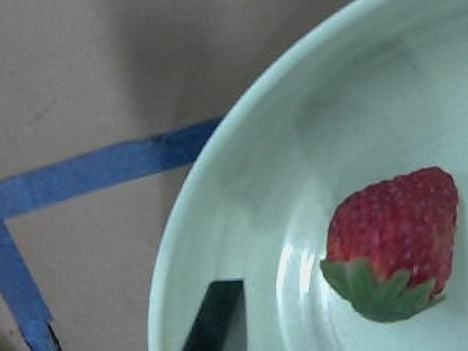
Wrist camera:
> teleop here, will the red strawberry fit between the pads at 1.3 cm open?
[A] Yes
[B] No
[B] No
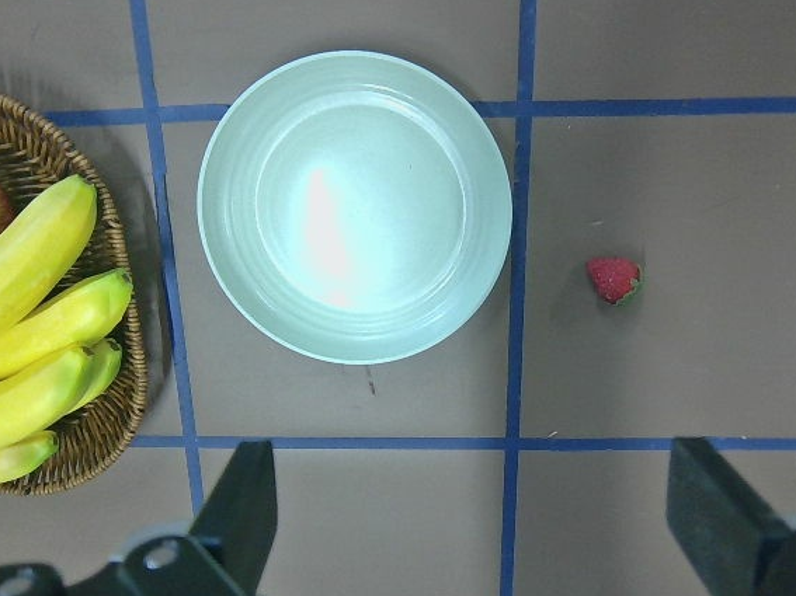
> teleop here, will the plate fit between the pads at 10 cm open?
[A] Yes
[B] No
[B] No
